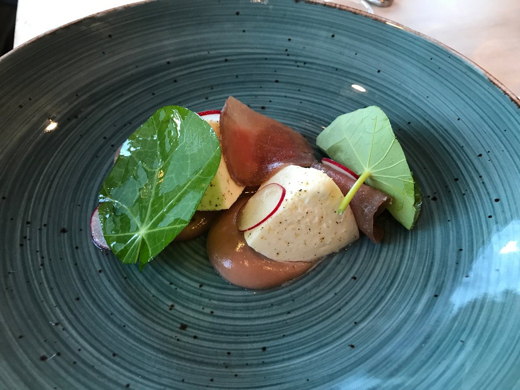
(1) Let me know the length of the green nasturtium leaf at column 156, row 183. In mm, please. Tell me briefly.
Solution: About 66mm.
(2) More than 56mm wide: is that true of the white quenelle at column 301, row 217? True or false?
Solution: false
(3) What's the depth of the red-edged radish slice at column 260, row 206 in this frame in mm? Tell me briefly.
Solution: Roughly 226mm from the viewpoint.
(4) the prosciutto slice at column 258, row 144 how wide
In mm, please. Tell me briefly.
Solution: Somewhere near 44mm.
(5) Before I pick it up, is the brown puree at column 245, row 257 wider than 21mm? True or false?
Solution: true
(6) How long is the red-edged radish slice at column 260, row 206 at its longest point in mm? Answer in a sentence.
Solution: I'd put the red-edged radish slice at column 260, row 206 at 26mm.
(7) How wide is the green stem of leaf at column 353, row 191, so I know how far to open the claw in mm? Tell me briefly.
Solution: The green stem of leaf at column 353, row 191: about 3mm.
